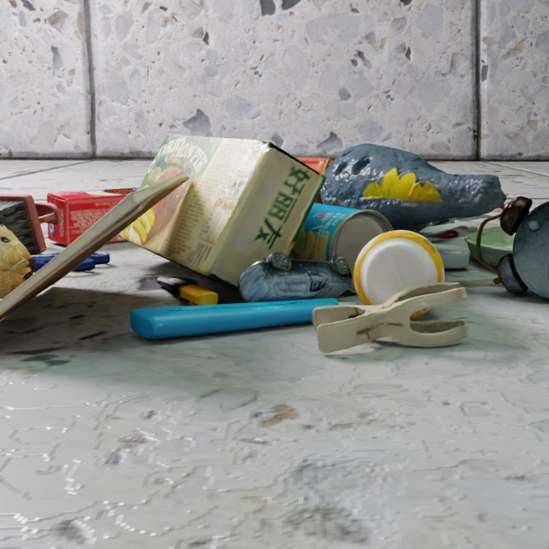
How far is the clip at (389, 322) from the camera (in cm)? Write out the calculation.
Edges: (315, 331), (465, 324)
Real size parallel to the image plane ≈ 9.6 cm
Size in pixels = √((465 - 315)² + (331 - 324)²) = 150 px
Focal length ≈ 800 px
Distance = focal length · real size / size in pixels = 800 · 9.6 / 150 = 51.2 cm
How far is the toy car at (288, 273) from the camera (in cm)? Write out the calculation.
Edges: (238, 279), (351, 273)
Real size parallel to the image plane ≈ 8.4 cm
Size in pixels = √((351 - 238)² + (279 - 273)²) = 113 px
Distance = focal length · real size / size in pixels = 800 · 8.4 / 113 = 59.5 cm
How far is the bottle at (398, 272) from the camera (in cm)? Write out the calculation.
Edges: (352, 282), (438, 252)
Real size parallel to the image plane ≈ 6.7 cm
Size in pixels = √((438 - 352)² + (282 - 252)²) = 91 px
Distance = focal length · real size / size in pixels = 800 · 6.7 / 91 = 58.9 cm
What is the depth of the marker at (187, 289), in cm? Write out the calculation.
Edges: (158, 277), (215, 304)
Real size parallel to the image plane ≈ 5.1 cm
Size in pixels = √((215 - 158)² + (304 - 277)²) = 63 px
Distance = focal length · real size / size in pixels = 800 · 5.1 / 63 = 64.8 cm
